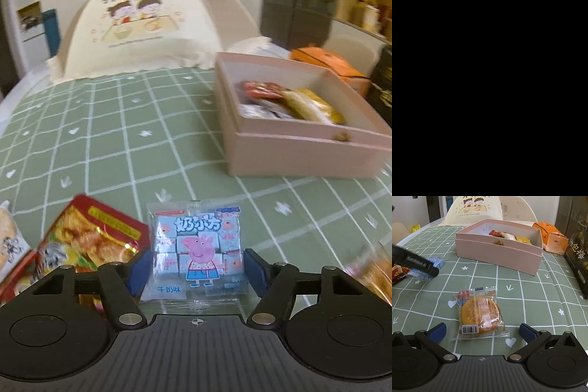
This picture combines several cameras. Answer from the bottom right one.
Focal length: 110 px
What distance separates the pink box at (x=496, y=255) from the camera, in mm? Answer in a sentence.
Along the camera's viewing axis, the pink box at (x=496, y=255) is 229 millimetres out.
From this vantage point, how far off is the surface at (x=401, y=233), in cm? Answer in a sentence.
The camera is separated from the surface at (x=401, y=233) by 84.1 centimetres.
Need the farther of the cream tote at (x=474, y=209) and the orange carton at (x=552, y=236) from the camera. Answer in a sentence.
Between the orange carton at (x=552, y=236) and the cream tote at (x=474, y=209), the one that lies farther from the camera is the cream tote.
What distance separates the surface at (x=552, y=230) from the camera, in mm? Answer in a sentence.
Looking through the camera, the surface at (x=552, y=230) is about 293 millimetres away.
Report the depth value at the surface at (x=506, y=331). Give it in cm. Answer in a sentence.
Measured from the camera, the surface at (x=506, y=331) is 14.7 centimetres away.
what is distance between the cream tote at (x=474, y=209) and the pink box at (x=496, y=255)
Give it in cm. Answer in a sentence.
The real-world distance between the cream tote at (x=474, y=209) and the pink box at (x=496, y=255) is approximately 43.3 centimetres.
